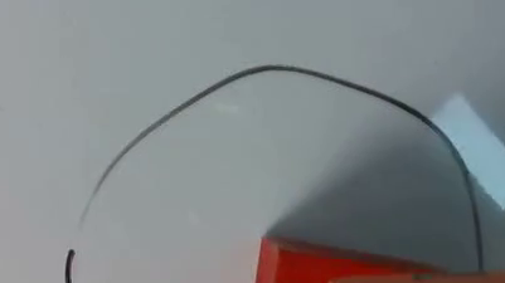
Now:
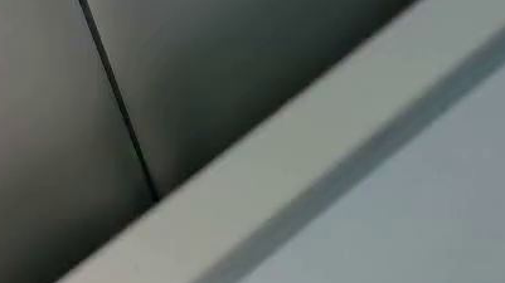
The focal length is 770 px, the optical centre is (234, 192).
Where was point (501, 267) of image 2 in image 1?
out of view
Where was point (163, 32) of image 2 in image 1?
out of view
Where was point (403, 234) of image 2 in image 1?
out of view
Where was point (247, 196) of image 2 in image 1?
out of view
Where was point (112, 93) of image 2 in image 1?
out of view
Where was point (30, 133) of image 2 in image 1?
out of view
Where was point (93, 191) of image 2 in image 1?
out of view
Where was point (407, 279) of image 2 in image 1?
out of view
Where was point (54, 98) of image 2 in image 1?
out of view
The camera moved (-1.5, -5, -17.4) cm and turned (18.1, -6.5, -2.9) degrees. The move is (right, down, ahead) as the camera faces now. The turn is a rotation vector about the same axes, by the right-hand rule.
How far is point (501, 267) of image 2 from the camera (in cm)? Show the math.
Same point in image 1: out of view, so can't triangulate
Depth ≈ 42.1 cm
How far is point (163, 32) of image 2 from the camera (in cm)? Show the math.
Same point in image 1: out of view, so can't triangulate
Depth ≈ 45.7 cm
